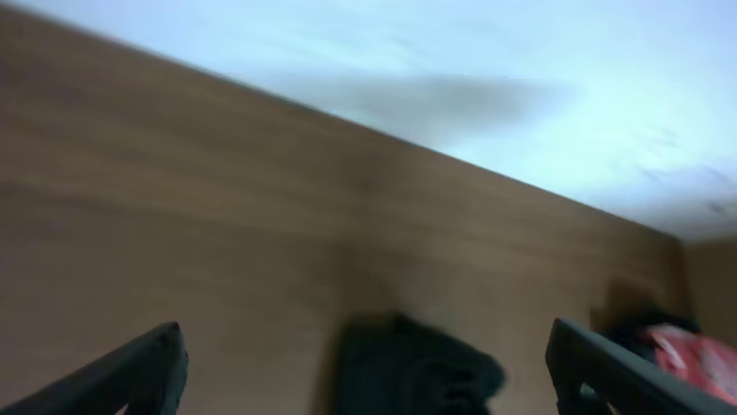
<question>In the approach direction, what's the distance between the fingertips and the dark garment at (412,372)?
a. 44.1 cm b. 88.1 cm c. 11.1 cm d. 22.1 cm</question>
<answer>d</answer>
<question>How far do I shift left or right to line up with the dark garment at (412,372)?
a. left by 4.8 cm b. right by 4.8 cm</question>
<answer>b</answer>
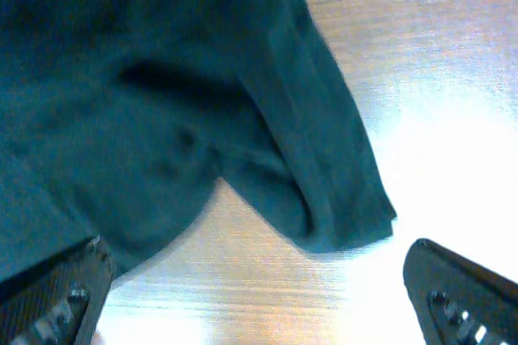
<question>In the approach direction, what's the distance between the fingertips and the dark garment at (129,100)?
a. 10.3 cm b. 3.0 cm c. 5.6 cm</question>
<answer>a</answer>
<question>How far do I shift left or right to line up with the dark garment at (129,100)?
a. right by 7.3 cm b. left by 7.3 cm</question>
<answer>b</answer>
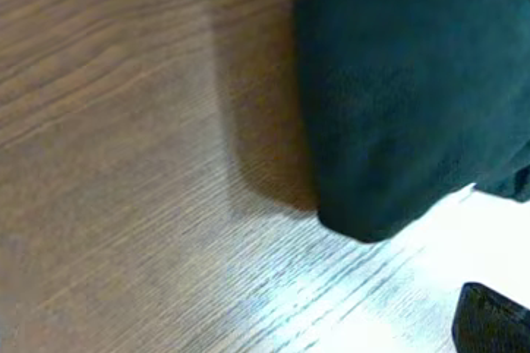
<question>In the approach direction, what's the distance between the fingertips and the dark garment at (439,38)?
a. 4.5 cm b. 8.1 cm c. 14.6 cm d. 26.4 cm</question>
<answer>c</answer>
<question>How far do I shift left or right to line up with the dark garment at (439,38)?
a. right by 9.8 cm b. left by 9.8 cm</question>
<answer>a</answer>
